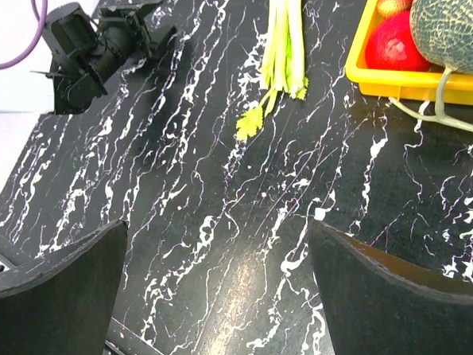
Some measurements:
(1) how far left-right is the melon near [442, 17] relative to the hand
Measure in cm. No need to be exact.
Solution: right: 19
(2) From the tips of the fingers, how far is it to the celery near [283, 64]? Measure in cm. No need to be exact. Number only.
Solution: 38
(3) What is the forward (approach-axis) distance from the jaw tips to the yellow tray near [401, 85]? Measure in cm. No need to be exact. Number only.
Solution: 23
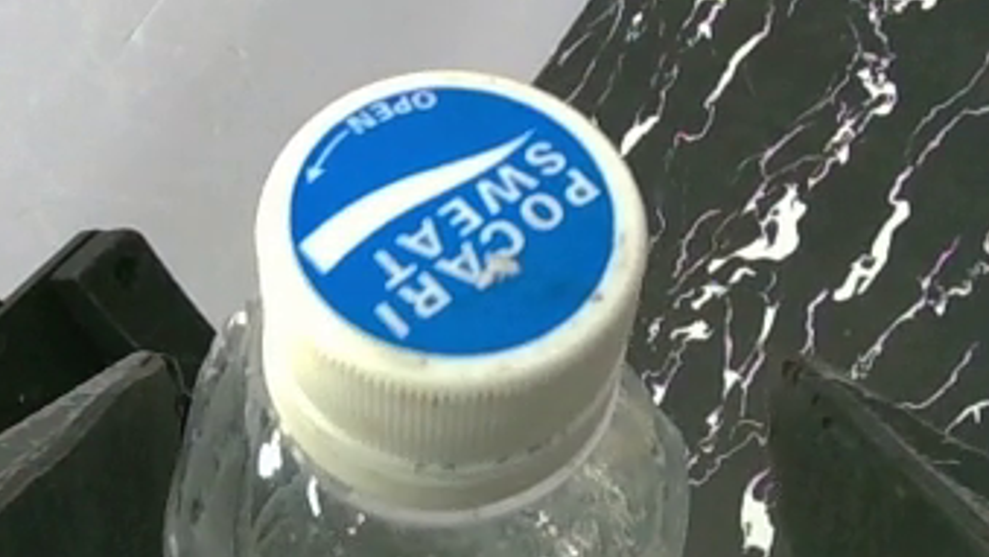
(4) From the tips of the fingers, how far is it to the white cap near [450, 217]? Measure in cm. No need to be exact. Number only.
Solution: 7
